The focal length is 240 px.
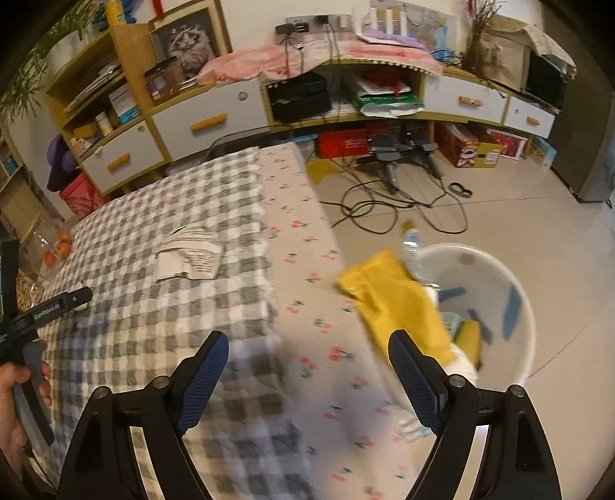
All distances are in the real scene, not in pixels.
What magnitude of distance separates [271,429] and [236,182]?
31.0 centimetres

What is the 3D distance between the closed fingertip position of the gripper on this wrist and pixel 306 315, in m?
0.076

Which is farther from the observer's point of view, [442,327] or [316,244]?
[316,244]

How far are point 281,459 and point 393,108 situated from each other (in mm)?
895

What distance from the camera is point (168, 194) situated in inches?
13.24

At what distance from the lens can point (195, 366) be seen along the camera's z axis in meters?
0.078

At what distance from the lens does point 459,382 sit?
0.065 metres

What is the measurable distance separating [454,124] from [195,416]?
3.765ft

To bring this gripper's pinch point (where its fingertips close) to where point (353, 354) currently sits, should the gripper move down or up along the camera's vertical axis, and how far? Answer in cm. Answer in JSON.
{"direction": "down", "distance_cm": 3.0}

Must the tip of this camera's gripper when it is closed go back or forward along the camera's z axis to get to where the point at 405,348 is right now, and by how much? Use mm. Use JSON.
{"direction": "back", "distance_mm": 39}

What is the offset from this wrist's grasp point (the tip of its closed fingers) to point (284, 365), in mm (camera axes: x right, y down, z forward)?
(-20, 40, 50)

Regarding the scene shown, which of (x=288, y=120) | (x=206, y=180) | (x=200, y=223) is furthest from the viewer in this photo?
(x=288, y=120)

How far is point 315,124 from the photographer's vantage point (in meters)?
0.678

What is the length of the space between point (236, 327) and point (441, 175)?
2.821 feet

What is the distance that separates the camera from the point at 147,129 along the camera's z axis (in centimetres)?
54.8

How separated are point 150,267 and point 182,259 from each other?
63 millimetres

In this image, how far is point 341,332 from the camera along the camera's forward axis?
0.632ft

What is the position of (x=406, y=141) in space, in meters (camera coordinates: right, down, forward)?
(0.365, -0.480, 0.731)

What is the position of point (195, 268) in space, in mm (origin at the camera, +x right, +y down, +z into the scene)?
(-120, -2, 232)

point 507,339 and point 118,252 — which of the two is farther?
point 118,252

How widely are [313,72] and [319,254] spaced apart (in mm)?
763

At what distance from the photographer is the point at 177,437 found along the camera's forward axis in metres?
0.046

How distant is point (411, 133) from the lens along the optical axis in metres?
0.722

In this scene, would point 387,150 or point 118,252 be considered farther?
point 387,150

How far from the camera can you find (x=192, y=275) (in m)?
0.233

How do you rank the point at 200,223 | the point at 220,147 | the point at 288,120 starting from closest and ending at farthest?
1. the point at 200,223
2. the point at 220,147
3. the point at 288,120

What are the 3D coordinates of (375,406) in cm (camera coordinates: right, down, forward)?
(5.1, 10.3, 15.5)
